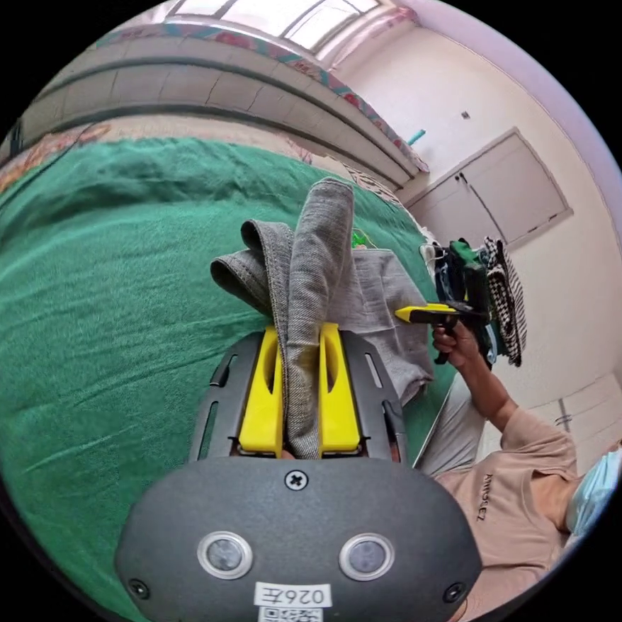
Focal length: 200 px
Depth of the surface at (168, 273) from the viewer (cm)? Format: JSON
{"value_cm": 24.0}

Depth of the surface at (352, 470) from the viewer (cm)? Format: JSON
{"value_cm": 4.5}

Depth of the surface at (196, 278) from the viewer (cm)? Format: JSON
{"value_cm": 26.3}

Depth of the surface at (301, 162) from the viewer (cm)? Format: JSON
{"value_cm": 61.9}

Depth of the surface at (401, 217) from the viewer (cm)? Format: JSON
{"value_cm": 109.3}

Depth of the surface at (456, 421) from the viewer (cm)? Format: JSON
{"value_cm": 57.7}

